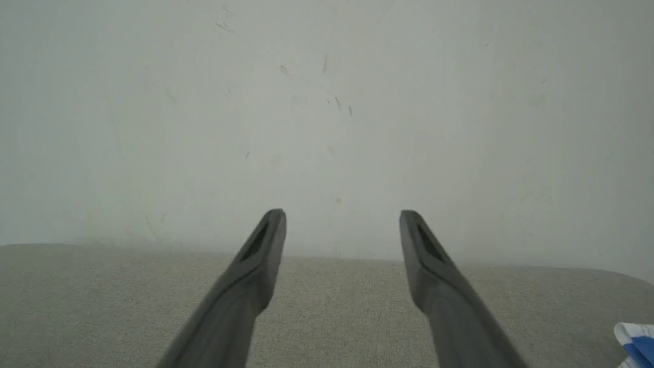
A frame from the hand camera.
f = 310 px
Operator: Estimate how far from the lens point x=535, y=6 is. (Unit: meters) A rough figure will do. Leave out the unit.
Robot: 0.38
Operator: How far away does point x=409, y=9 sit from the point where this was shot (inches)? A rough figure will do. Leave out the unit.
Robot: 16
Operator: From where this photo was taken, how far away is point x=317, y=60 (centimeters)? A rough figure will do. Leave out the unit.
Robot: 46
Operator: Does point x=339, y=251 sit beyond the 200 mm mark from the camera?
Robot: Yes.
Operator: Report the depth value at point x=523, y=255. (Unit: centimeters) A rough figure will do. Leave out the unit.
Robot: 48
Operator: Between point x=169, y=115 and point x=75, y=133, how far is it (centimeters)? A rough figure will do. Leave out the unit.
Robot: 21
